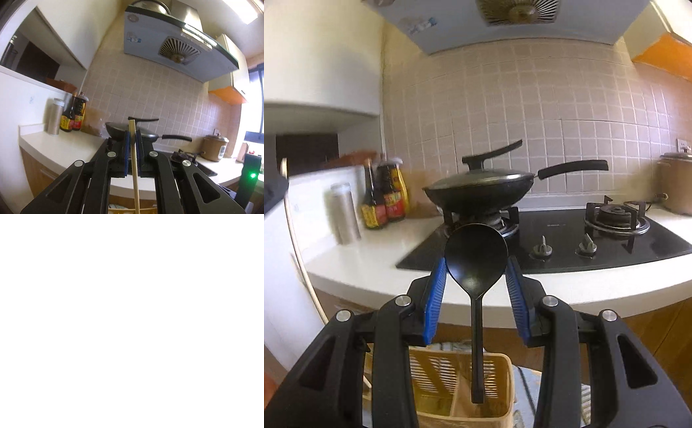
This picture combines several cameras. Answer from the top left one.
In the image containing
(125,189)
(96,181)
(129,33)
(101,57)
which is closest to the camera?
(96,181)

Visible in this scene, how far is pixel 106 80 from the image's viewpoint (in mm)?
874

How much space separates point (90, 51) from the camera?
0.765 metres

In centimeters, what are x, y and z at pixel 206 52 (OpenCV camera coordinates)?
(52.8, -38.6, 54.3)

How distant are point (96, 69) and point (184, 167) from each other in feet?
3.155

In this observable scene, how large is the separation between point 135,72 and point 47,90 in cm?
70.1

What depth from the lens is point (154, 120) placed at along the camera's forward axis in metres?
0.606

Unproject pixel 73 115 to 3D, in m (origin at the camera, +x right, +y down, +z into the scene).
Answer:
(-0.388, 0.056, 0.626)

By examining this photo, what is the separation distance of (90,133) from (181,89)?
0.882 meters

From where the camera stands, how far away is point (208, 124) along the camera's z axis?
0.921 m

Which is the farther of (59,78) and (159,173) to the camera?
(59,78)

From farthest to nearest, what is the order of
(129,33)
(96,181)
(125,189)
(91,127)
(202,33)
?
(91,127)
(129,33)
(202,33)
(125,189)
(96,181)

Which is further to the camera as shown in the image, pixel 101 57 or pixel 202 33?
pixel 101 57

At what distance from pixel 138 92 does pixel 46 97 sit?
2.269 feet

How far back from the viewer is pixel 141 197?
0.266 m

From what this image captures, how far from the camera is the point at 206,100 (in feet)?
3.064

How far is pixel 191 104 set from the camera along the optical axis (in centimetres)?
91.8

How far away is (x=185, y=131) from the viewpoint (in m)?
0.899

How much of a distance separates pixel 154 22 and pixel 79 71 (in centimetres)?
72.6

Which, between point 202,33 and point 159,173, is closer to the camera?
point 159,173

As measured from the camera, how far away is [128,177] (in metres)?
0.335

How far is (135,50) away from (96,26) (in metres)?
0.404

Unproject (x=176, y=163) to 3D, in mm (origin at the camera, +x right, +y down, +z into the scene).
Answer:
(35, 45, 70)
